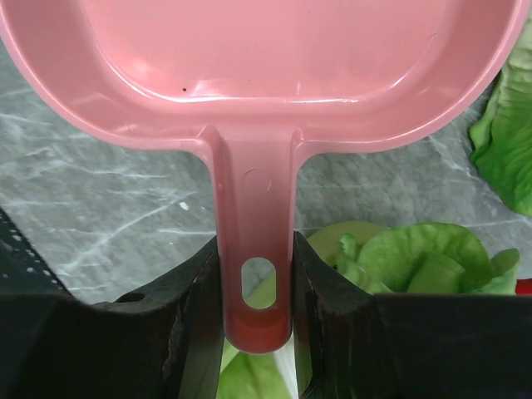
> If the gripper fingers can only open to 1.1 centimeters, is the handle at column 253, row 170 too wide to fit between them?
a) No b) Yes
b
> i want the handle at column 253, row 170 where the pink dustpan at column 258, row 87 is. how far left/right, up/down and forward/back in camera terms?
a) right 0 centimeters / down 3 centimeters / forward 1 centimeter b) right 0 centimeters / up 3 centimeters / forward 1 centimeter
b
